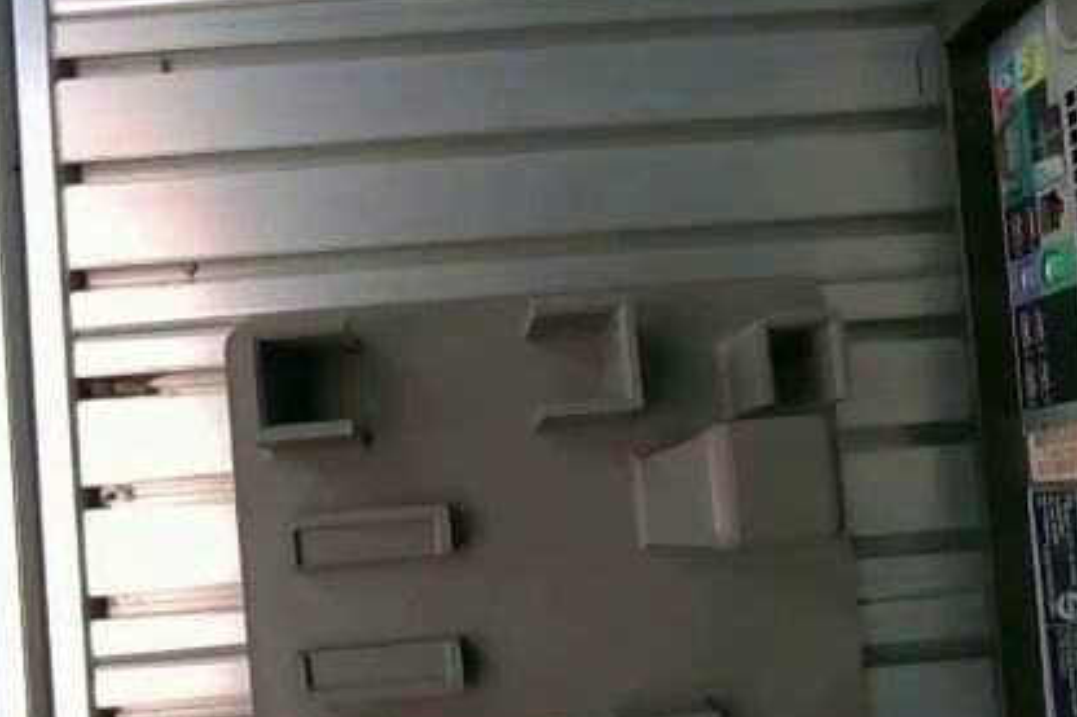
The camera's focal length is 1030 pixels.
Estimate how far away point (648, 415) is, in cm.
36.9
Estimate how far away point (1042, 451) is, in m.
0.349
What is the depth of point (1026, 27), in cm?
33.9
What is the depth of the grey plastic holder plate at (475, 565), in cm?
36.8
